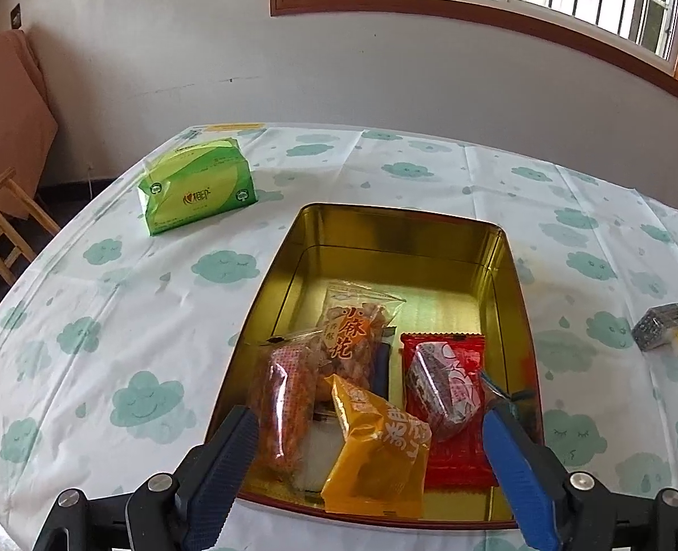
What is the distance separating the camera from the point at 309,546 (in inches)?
6.01

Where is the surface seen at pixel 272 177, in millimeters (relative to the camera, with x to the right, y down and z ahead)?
(-89, -130, 447)

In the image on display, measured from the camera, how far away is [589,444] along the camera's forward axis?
180mm

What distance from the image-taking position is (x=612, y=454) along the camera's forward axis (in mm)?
170

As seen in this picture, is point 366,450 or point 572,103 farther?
point 572,103

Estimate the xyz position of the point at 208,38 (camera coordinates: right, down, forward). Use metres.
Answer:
(-0.525, -0.941, 1.084)

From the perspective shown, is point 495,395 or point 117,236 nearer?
point 495,395

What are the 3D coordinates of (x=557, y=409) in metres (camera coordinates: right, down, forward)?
(0.157, 0.093, 0.204)

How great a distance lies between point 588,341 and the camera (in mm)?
245

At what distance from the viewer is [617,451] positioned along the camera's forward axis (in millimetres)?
171

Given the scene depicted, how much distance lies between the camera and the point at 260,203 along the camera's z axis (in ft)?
1.31

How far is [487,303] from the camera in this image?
28.0 cm

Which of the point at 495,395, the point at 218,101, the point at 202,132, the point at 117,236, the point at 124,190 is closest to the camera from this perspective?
the point at 495,395

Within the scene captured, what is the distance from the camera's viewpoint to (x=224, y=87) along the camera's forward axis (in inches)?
47.87

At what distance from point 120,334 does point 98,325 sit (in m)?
0.04

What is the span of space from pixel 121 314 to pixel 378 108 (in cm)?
111.1

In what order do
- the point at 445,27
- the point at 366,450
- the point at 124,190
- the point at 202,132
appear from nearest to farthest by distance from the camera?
the point at 366,450 < the point at 124,190 < the point at 202,132 < the point at 445,27

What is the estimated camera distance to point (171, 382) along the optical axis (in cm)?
23.4

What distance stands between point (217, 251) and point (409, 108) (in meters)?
1.02

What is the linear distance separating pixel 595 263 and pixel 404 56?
0.99 metres

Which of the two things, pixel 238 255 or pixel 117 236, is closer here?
pixel 238 255

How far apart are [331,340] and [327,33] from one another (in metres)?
1.18

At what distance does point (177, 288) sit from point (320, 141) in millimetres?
346
